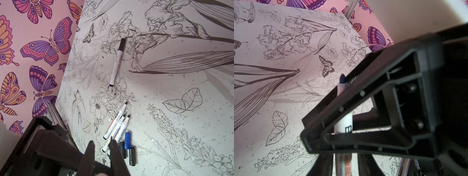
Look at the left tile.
Relative to where the hand is now, is the blue pen cap @ (127, 140) left or right? Reply in plain English. Answer: Easy: right.
Need the left-right offset of the capped pen @ (117, 63) wrt the fingertips. Reply in plain English. Answer: From here, 49 mm to the right.
Depth to the blue pen cap @ (127, 140), please. Reply in plain English. Answer: 278 mm or so.
Tell me whether the jaws would still fall short of the capped pen @ (117, 63) once pushed 180 mm along their axis. Answer: yes
